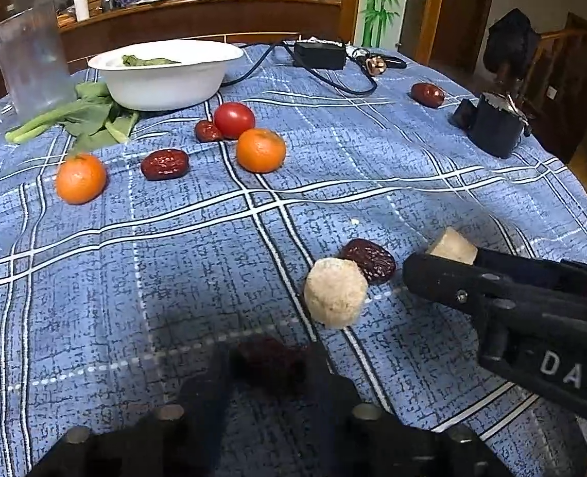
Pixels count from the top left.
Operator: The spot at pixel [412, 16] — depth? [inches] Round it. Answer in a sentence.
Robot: The spot at pixel [412, 16] appears at a camera distance of 30 inches.
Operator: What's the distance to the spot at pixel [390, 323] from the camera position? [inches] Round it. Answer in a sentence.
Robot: The spot at pixel [390, 323] has a depth from the camera of 5 inches.
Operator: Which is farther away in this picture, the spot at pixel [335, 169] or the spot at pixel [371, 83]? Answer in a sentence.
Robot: Out of the spot at pixel [335, 169] and the spot at pixel [371, 83], the one further from the camera is the spot at pixel [371, 83].
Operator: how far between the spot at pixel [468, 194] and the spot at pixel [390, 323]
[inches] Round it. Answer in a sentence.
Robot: Taking depth into account, the spot at pixel [468, 194] and the spot at pixel [390, 323] are 6 inches apart.
